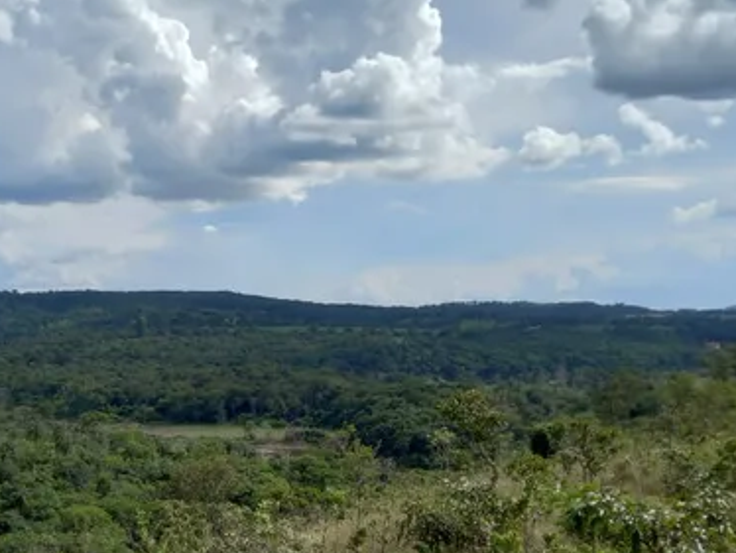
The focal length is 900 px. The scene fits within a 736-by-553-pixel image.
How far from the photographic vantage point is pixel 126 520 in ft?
170

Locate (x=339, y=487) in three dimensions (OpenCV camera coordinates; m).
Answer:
(-0.44, 3.23, 13.37)

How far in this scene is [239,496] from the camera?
55.7 feet

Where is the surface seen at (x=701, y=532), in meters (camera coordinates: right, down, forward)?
(2.28, 1.80, 6.33)

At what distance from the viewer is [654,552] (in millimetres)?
6519

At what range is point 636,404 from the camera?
5458cm

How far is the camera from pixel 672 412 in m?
30.3

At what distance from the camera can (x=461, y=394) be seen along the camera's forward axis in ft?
37.9

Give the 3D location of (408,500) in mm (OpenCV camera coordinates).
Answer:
(515, 2957, 11558)

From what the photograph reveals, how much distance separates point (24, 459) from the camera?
69.0 metres

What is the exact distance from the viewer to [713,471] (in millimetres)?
9664

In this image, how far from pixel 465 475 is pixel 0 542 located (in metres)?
40.4

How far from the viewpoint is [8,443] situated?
74.0 meters
